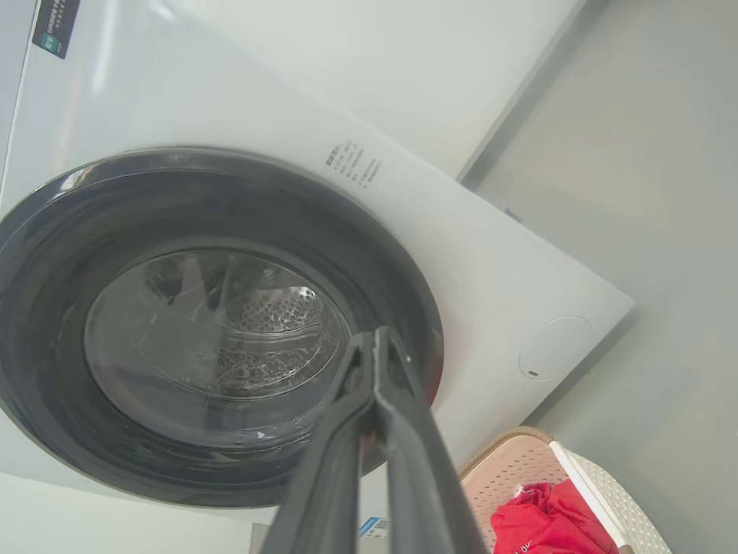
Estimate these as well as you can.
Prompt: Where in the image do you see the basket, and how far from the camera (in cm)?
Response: (526, 462), 49 cm

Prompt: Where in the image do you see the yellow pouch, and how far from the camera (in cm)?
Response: not found

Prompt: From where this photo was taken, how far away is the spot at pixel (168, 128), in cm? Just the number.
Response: 31

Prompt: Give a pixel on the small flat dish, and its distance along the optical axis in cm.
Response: not in view

